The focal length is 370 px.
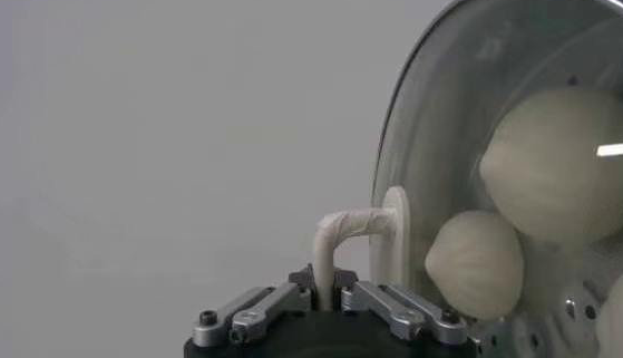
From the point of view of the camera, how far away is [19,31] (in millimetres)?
457

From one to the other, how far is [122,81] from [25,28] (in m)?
0.137

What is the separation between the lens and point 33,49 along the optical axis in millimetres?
458

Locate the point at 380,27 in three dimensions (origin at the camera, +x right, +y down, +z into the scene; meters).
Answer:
(0.092, -0.203, 0.505)

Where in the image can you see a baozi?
[565,167]

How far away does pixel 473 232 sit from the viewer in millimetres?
253

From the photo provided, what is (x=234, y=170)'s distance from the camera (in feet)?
1.613

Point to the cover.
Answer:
[465,106]

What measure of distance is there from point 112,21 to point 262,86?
8.18 inches

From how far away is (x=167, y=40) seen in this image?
476mm

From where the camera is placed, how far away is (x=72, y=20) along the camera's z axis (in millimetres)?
464

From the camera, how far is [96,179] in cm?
46.3

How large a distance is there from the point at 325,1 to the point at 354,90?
123mm

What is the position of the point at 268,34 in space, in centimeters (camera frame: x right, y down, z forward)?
(-5.9, -19.2, 49.5)

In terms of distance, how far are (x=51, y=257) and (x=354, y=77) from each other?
46.3cm

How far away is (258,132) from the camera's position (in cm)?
49.9
